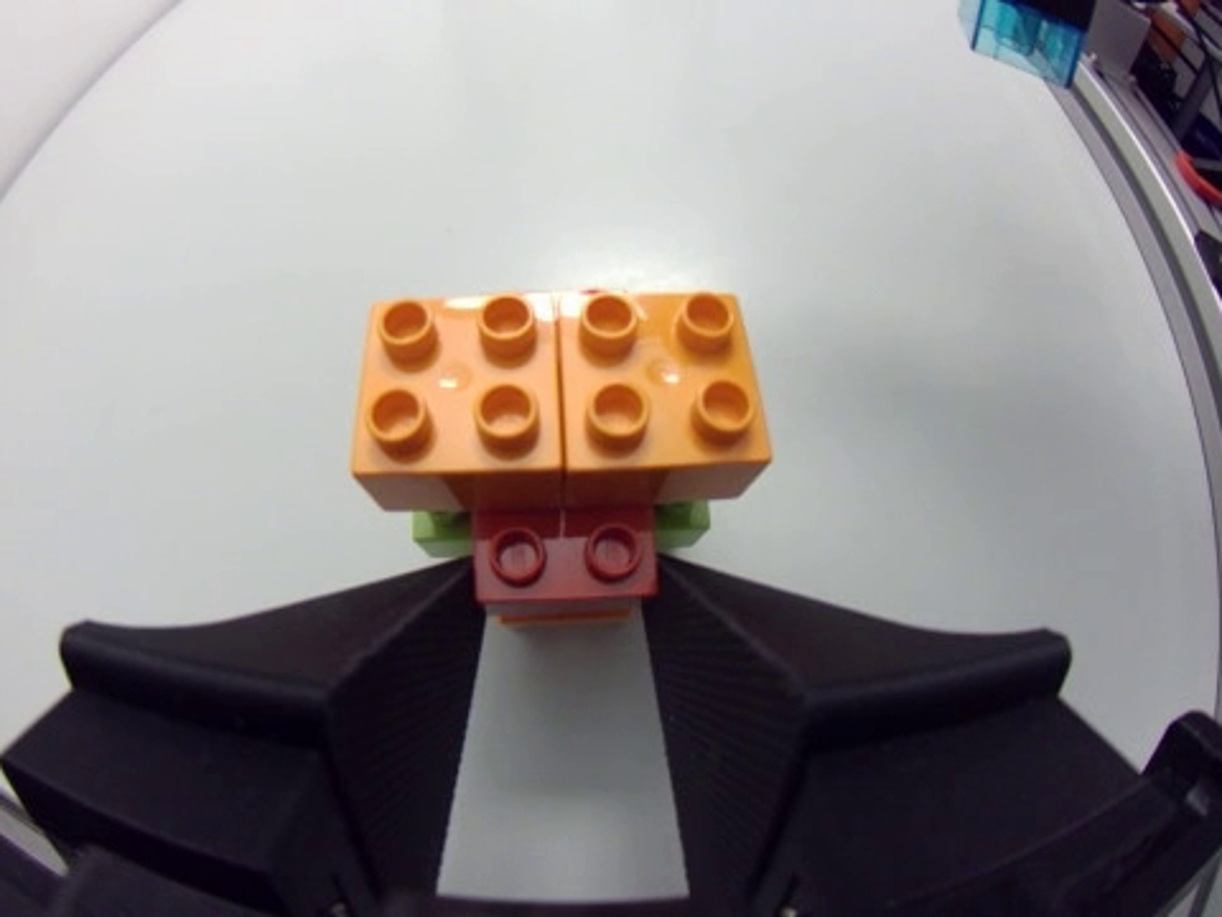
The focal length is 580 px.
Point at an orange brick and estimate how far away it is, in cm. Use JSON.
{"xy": [665, 429], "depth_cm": 8.8}
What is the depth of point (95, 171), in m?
0.288
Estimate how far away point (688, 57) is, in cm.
25.0
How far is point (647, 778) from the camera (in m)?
0.126
